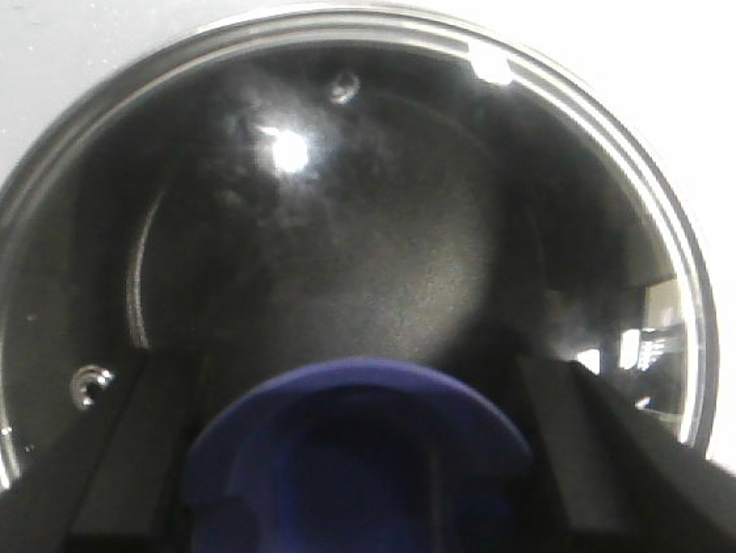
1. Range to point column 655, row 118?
About 21.8 centimeters
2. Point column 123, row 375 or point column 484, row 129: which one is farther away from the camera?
Point column 484, row 129
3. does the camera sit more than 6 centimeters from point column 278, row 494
Yes
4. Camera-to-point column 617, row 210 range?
About 20.9 centimeters
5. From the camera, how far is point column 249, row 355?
About 20.6 centimeters
